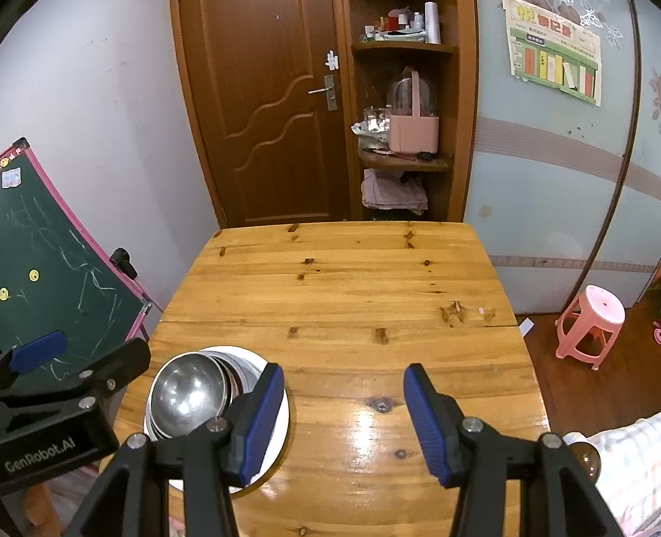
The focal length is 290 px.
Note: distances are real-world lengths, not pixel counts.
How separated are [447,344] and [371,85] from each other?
4.185 ft

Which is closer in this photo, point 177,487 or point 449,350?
point 177,487

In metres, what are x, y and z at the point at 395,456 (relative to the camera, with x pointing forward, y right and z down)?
(0.271, 0.075, 0.217)

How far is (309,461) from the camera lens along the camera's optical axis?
277 millimetres

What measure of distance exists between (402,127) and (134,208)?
111.5cm

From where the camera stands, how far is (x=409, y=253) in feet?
1.85

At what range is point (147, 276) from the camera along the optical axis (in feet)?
3.58

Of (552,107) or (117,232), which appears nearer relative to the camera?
(552,107)

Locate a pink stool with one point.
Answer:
(591,321)

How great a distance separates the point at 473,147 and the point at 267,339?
79.1 centimetres

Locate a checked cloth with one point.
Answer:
[639, 463]

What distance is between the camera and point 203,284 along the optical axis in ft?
1.83

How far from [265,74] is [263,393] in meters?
1.53

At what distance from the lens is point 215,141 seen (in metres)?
1.43

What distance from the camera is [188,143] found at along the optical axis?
1348 mm

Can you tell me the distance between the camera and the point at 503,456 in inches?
2.17

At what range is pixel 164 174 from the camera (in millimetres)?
1181

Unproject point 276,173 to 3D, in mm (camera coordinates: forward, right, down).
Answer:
(1544, -311, -542)

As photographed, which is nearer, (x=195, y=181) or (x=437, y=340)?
(x=437, y=340)
